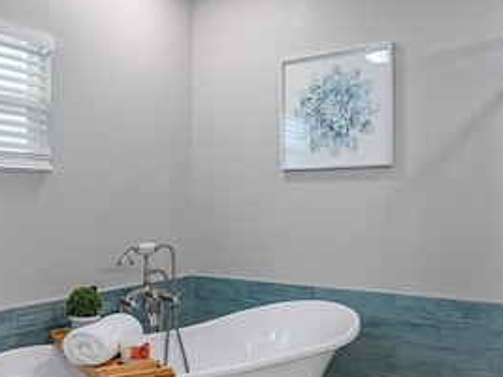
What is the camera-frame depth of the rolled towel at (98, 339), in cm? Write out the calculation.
Edges: (64, 355), (142, 325)
Real size across the line of sight ≈ 29.9 cm
Size in the image = √((142 - 64)² + (355 - 325)²) = 84 px
Focal length ≈ 590 px
Depth = focal length · real size / size in the image = 590 · 29.9 / 84 = 210.0 cm
